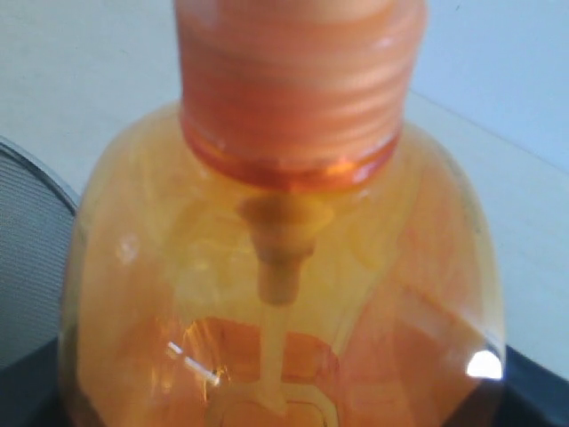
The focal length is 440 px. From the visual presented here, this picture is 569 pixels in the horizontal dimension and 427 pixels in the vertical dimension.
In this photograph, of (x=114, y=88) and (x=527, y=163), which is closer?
(x=114, y=88)

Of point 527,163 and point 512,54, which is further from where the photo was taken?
point 527,163

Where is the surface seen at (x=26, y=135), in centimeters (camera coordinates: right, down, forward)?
(-17.5, -4.0, 30.2)

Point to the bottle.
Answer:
(284, 268)

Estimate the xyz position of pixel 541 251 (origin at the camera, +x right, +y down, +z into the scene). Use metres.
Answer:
(0.264, 0.058, 0.451)

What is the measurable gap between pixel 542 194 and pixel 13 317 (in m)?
0.527

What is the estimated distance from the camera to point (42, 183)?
0.210 m

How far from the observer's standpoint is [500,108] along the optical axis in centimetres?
50.1

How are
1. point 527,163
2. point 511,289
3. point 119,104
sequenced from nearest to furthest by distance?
point 119,104 < point 511,289 < point 527,163

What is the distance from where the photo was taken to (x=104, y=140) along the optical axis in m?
0.325

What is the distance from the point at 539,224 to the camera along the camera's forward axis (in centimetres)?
47.5

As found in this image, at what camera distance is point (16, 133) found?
300mm

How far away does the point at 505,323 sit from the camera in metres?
0.375

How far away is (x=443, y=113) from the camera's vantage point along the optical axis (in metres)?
0.525

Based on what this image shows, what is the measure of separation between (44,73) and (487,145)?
0.465 metres

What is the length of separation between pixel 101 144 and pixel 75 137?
0.059 feet

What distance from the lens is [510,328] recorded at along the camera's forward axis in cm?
37.3

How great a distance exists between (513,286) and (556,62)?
0.230 metres
